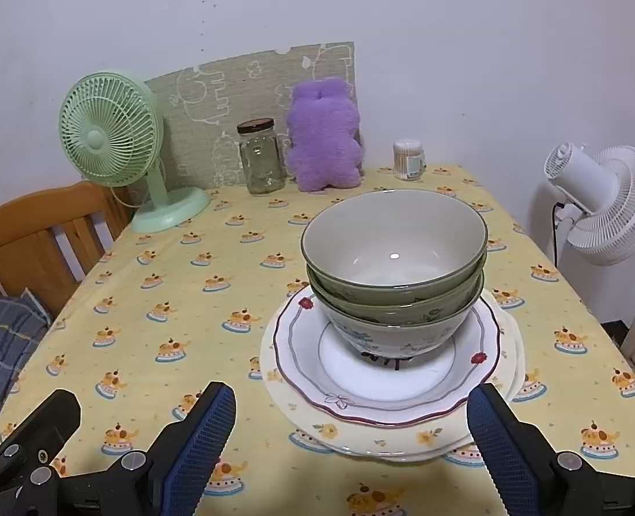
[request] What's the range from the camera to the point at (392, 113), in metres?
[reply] 0.688 m
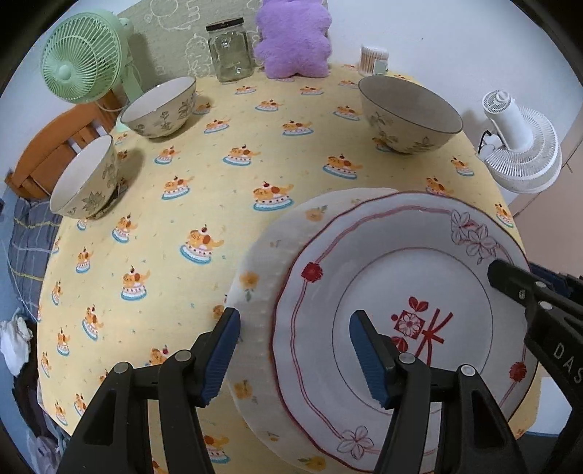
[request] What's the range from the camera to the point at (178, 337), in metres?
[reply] 0.160 m
